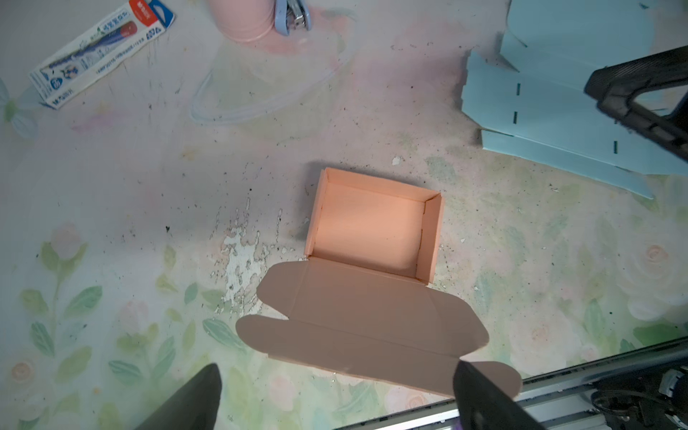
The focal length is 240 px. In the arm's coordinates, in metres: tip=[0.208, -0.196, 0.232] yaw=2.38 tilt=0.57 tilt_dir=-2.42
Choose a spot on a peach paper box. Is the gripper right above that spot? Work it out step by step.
Peach paper box: pixel (368, 227)
Spot straight below the gripper: (323, 293)
Error right in the picture: about 0.061 m
Error up in the picture: about 0.083 m
Picture right, in the arm's axes = (cos(yaw), sin(yaw)) = (cos(2.38), sin(2.38)) = (-0.724, 0.690)
Picture up, in the arm's axes = (-sin(yaw), cos(yaw)) = (-0.690, -0.724)
Move = error right * picture right + error up * picture up = 0.061 * (-0.724, 0.690) + 0.083 * (-0.690, -0.724) = (-0.101, -0.018) m
New position = tip + move = (0.208, -0.196) + (-0.101, -0.018) = (0.107, -0.214) m
Distance to move = sqrt((-0.101)^2 + (-0.018)^2) = 0.103 m
Lined up (within 0.02 m)? 0.103 >= 0.02, so no
